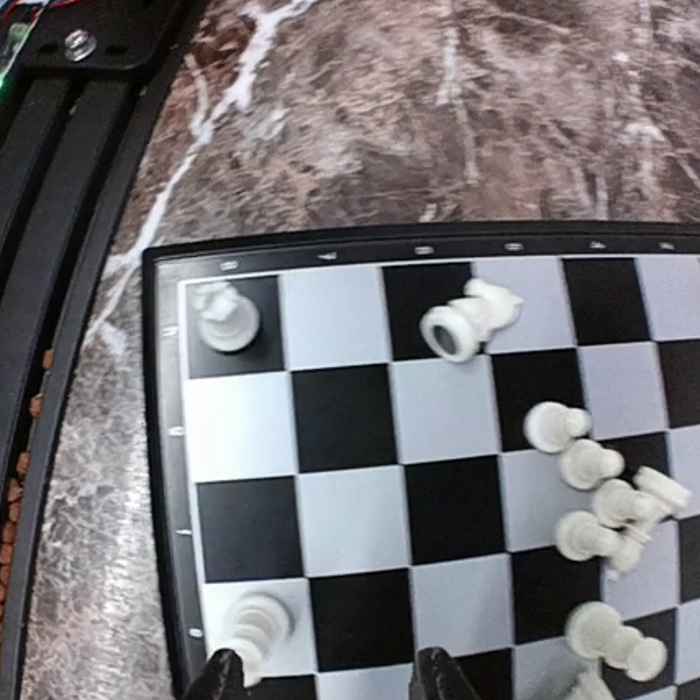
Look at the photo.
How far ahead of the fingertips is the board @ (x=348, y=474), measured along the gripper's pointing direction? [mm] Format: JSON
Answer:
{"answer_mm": 78}
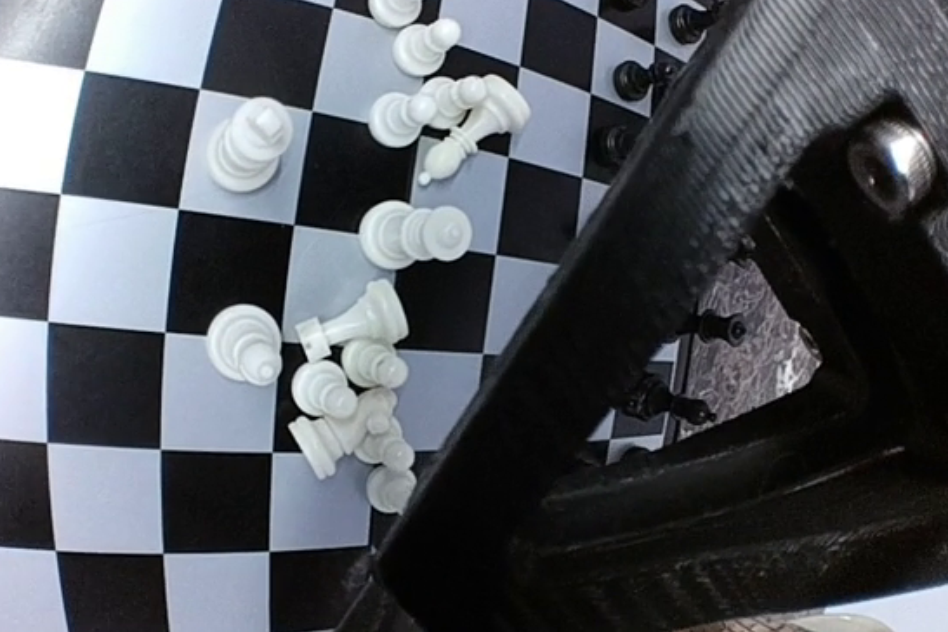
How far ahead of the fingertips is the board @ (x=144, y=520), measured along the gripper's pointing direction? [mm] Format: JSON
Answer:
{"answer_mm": 33}
